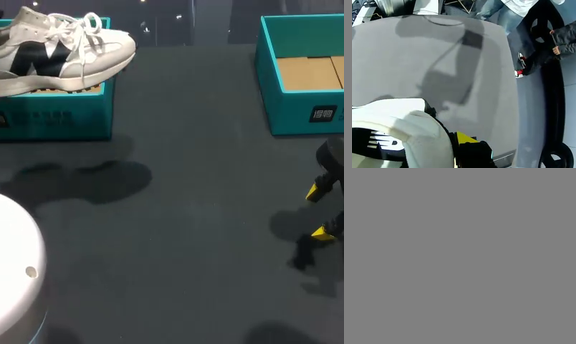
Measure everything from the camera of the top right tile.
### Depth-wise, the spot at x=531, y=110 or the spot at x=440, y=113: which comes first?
Should be the spot at x=440, y=113.

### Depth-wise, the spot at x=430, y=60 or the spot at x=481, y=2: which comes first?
Should be the spot at x=430, y=60.

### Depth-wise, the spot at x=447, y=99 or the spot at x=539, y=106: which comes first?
Should be the spot at x=447, y=99.

